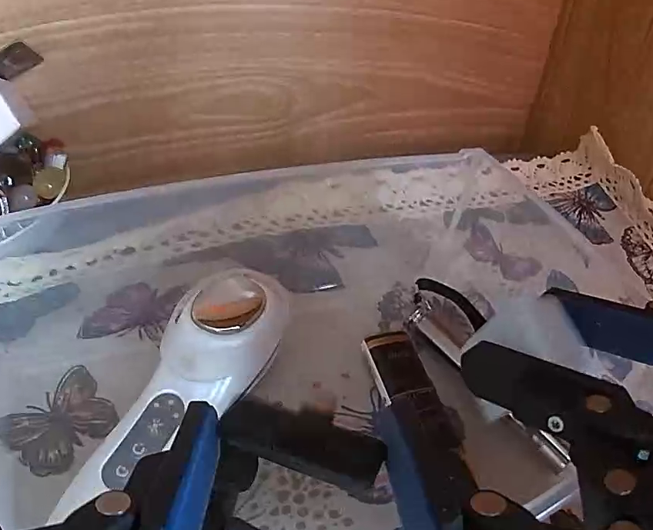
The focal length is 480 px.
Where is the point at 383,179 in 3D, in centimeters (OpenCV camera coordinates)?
(3.8, -5.7, 30.8)

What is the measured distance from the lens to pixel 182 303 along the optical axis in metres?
0.18

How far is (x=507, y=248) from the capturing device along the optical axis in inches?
11.84

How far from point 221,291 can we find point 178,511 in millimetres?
118

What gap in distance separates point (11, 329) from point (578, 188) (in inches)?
16.54

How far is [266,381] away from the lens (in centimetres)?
19.8

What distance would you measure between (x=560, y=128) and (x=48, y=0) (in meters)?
0.42

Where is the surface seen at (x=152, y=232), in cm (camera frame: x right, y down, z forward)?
(-9.3, -1.8, 24.3)

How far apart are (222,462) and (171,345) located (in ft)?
0.15

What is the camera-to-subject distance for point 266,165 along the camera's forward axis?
1.152 feet

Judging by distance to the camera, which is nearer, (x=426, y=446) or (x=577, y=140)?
(x=426, y=446)

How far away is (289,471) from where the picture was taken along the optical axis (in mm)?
166

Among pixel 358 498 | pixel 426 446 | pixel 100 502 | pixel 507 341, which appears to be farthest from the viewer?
pixel 358 498

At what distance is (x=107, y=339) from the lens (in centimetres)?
20.1

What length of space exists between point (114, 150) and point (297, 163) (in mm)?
140

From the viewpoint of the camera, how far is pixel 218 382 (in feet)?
0.54

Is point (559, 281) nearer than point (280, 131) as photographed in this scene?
Yes

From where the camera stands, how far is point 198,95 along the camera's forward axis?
0.29 metres

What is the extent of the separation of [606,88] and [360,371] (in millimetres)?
331

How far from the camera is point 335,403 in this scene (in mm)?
195

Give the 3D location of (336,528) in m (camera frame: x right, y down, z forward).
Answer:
(0.005, 0.094, 0.151)

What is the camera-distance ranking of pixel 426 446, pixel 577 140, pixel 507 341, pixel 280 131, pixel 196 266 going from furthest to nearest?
pixel 577 140
pixel 280 131
pixel 196 266
pixel 507 341
pixel 426 446
